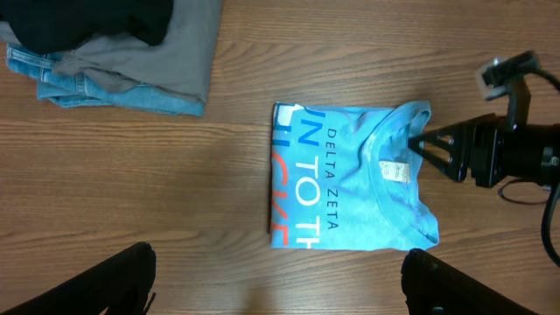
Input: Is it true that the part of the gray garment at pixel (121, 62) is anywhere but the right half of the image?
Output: yes
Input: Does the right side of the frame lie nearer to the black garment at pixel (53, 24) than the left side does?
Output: no
